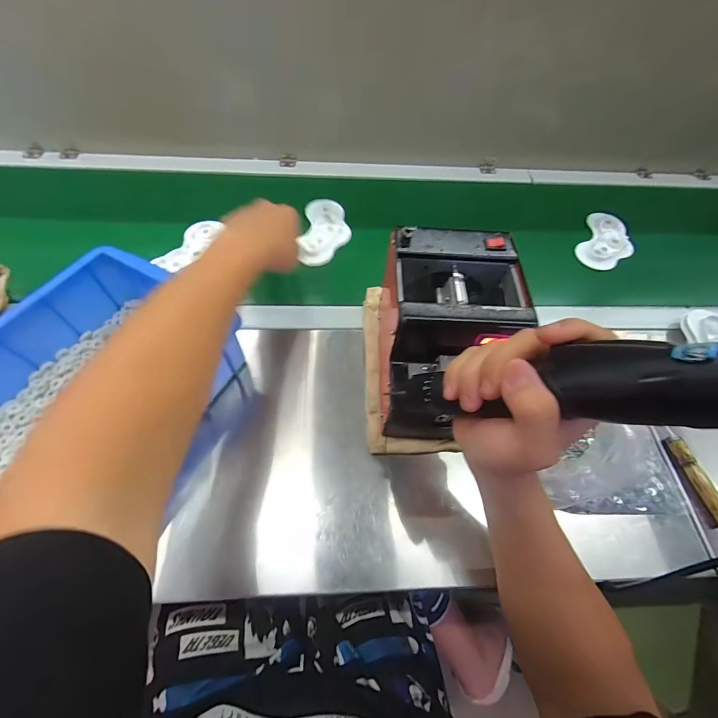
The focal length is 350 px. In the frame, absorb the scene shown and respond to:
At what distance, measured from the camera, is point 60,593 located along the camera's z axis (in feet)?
0.519

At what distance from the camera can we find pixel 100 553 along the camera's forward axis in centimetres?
17.4

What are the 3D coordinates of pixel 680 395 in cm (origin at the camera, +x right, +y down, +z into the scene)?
(14.3, 1.6, 15.8)

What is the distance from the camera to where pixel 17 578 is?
14.7cm

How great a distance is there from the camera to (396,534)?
0.520 meters

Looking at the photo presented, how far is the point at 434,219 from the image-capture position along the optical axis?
81.1 centimetres

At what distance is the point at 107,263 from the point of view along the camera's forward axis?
0.420 meters

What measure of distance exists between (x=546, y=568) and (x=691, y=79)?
4.247 ft

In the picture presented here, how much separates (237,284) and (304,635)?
45.9cm

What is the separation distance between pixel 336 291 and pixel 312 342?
0.099m

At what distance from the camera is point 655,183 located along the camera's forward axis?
0.700 m

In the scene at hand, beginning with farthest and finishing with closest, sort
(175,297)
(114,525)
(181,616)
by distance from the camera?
1. (181,616)
2. (175,297)
3. (114,525)

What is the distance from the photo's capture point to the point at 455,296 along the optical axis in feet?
1.109

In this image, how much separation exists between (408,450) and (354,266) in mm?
334

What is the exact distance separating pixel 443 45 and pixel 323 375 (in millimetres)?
1083

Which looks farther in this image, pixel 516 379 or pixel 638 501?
pixel 638 501

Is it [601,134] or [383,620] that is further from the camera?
[601,134]

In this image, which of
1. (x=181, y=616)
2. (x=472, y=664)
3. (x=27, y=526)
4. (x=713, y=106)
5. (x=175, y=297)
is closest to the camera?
(x=27, y=526)

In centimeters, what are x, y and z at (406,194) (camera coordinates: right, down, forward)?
(10.0, -34.6, 74.8)

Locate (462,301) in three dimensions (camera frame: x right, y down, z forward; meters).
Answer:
(0.097, -0.054, 0.330)

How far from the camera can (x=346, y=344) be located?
57.7 centimetres

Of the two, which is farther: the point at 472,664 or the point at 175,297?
the point at 472,664

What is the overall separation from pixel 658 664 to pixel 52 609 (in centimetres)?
83.9
